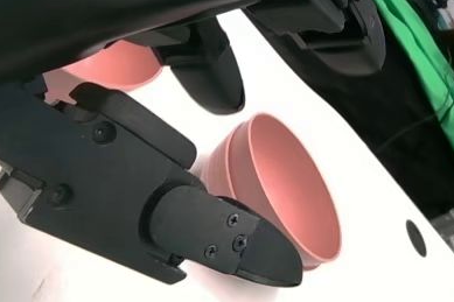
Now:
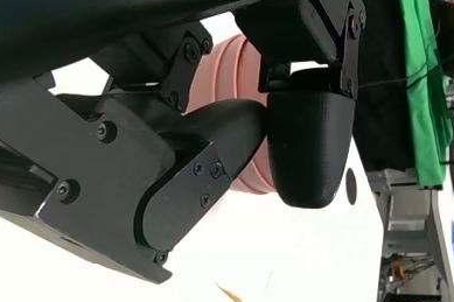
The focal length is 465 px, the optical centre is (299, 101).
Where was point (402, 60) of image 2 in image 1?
[424, 97]
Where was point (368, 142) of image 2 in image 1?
[421, 188]
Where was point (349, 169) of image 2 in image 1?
[408, 221]
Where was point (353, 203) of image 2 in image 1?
[424, 254]
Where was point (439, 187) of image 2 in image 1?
out of view
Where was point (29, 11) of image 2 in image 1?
on the gripper
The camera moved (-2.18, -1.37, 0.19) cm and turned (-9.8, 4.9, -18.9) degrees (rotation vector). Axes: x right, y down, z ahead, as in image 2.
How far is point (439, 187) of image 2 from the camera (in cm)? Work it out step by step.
Same point in image 1: out of view, so can't triangulate
Depth ≈ 117.8 cm
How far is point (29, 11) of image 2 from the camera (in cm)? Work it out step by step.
Same point in image 1: it moves with the camera, so can't triangulate
Depth ≈ 5.7 cm
